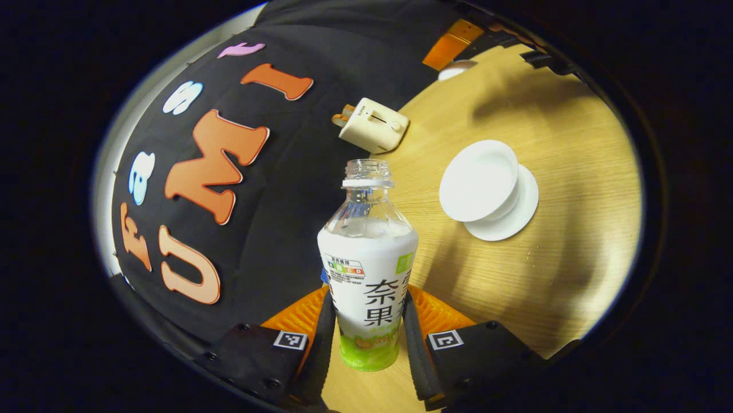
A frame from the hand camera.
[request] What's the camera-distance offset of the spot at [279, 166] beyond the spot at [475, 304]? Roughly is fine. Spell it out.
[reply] fifteen inches
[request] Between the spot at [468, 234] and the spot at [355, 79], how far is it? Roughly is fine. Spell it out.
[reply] twenty-five inches
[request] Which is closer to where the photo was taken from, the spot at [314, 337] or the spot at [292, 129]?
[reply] the spot at [314, 337]
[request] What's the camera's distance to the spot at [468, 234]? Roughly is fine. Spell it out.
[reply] seven inches
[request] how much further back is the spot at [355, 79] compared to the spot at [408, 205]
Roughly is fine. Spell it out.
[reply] six inches
